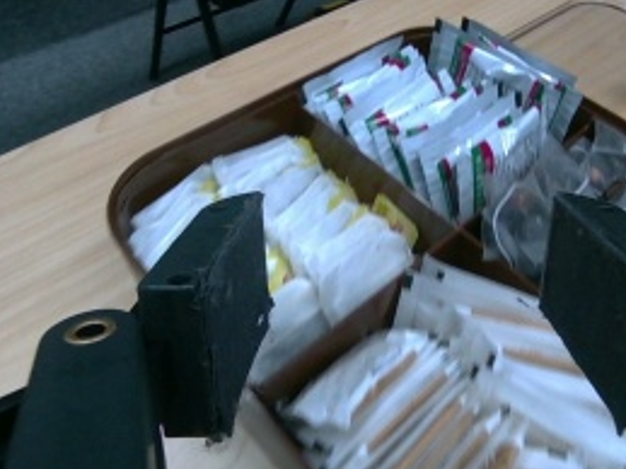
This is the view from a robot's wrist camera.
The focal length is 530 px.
- estimated 3D distance, the spot at (x=15, y=211) to the spot at (x=443, y=339): 26.1 cm
- distance the spot at (x=349, y=117) to the spot at (x=472, y=332): 14.1 cm
- Distance (the spot at (x=520, y=85), the spot at (x=397, y=129)): 8.0 cm
- the spot at (x=472, y=332) distance from viewpoint: 21.3 cm
